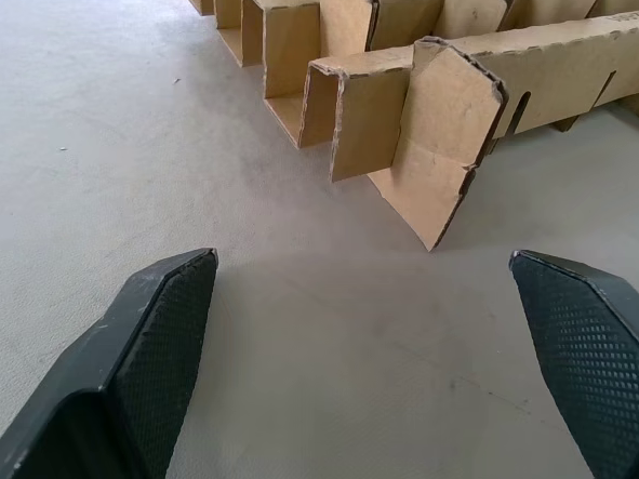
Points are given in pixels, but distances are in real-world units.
Q: What's the as-the-crow-flies distance from pixel (238, 308) to pixel (253, 406)?
A: 23 millimetres.
Q: distance camera pixel (423, 303)
A: 105 millimetres.
Q: closer one? pixel (78, 210) / pixel (253, 406)
A: Pixel (253, 406).
Q: Pixel (163, 183) from pixel (78, 210), distance?
A: 23 millimetres.
Q: Report the depth value at pixel (238, 308).
A: 100 millimetres.
Q: What's the z-distance of pixel (358, 171) from the camera?
A: 117 millimetres.
Q: Guess how far pixel (185, 165) is from the lens.
A: 127 millimetres.
Q: Estimate the camera's range to pixel (163, 183).
A: 121 millimetres.
